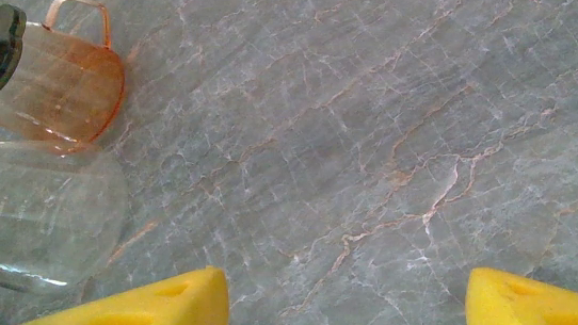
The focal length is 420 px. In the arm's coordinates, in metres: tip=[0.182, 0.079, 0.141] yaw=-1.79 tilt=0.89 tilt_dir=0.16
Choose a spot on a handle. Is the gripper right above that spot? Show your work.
Handle: pixel (50, 18)
Going straight down, the gripper lands at: (460, 286)
Gap right in the image ≈ -0.279 m
Gap up in the image ≈ 0.195 m
Image right, in the arm's axes = (cos(yaw), sin(yaw)) = (cos(-1.79), sin(-1.79)) = (-0.217, -0.976)
Image up, in the arm's axes = (-sin(yaw), cos(yaw)) = (0.976, -0.217)
Move = gap right × image right + gap up × image up = -0.279 × (-0.217, -0.976) + 0.195 × (0.976, -0.217) = (0.251, 0.230) m
New position = tip + move = (0.182, 0.079) + (0.251, 0.230) = (0.433, 0.309) m
Distance to move = √(0.251² + 0.230²) = 0.340 m
Lined up (within 0.02 m)? 0.340 ≥ 0.02, so no
